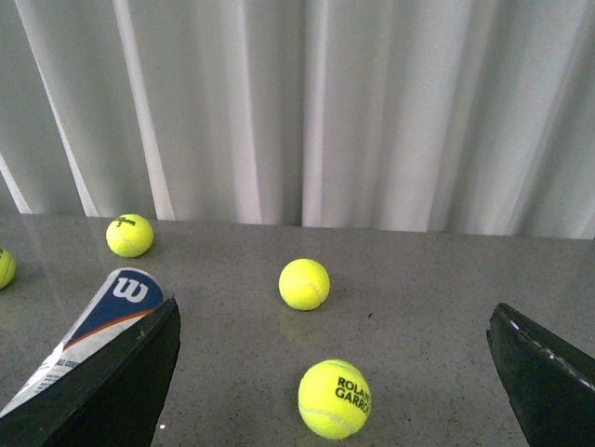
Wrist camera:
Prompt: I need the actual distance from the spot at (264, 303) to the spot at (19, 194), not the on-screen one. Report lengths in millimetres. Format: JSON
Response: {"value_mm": 553}

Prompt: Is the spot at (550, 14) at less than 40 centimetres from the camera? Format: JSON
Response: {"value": false}

